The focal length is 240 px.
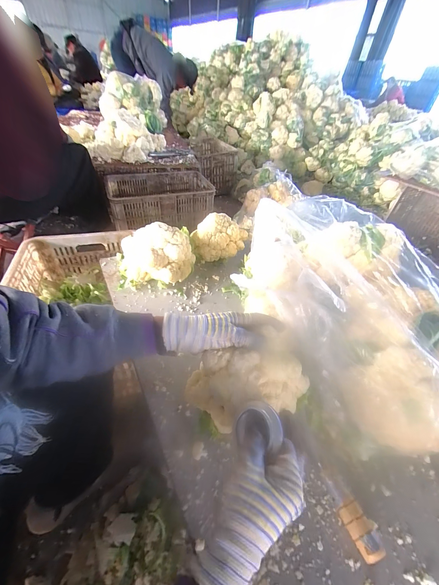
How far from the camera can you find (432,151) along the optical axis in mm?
1409

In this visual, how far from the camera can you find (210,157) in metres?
1.72

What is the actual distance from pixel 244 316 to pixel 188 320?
3.27 inches

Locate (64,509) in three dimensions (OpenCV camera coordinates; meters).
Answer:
(-0.322, 0.450, 0.494)

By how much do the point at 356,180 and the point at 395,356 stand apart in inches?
99.41

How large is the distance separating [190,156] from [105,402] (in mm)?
1255

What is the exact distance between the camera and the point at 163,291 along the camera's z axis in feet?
1.87

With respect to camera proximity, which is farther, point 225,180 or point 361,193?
point 361,193

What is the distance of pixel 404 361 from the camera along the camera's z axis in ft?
0.98

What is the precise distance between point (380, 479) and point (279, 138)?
283.3 centimetres

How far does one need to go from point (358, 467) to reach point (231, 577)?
9.37 inches

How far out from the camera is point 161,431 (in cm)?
35.0

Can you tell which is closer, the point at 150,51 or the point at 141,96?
the point at 141,96

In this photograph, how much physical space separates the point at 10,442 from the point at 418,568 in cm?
44.1

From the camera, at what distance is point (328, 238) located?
0.50 m

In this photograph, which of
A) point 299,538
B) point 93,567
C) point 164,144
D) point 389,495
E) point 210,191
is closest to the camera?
point 299,538

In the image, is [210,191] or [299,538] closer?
[299,538]

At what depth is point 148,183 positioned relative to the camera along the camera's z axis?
137.8 cm

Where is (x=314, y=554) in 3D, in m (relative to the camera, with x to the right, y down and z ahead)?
(0.108, 0.297, 0.271)

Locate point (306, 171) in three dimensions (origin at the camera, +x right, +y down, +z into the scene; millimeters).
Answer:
(907, -1257, 2482)

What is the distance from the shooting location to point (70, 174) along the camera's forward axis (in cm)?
119.1

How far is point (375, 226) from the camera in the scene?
0.49 m

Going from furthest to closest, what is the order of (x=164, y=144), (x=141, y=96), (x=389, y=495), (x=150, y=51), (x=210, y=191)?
(x=150, y=51) > (x=141, y=96) > (x=164, y=144) > (x=210, y=191) > (x=389, y=495)
